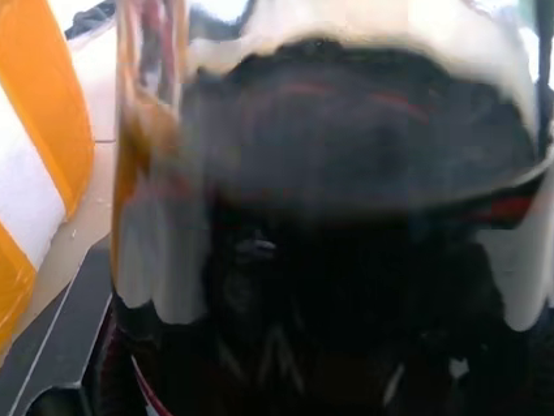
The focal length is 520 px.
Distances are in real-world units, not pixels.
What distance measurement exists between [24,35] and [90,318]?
171 mm

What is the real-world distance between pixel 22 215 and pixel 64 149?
0.043m

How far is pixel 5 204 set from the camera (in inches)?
7.22

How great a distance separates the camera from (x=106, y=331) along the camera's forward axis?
0.062 meters

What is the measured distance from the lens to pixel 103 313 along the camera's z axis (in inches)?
2.49

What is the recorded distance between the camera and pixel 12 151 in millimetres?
187

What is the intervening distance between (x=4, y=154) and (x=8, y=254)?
38 millimetres

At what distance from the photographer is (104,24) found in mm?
361

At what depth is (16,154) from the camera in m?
0.189

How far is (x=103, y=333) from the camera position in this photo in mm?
61

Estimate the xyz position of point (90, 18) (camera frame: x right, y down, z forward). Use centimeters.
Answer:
(-13.7, -13.9, 36.7)

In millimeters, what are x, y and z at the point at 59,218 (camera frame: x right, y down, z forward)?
(-96, 5, 219)

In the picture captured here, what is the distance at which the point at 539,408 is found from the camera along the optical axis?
0.068 m

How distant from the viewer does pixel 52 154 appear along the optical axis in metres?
0.214

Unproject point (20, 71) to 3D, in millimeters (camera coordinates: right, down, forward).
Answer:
(-99, -53, 190)
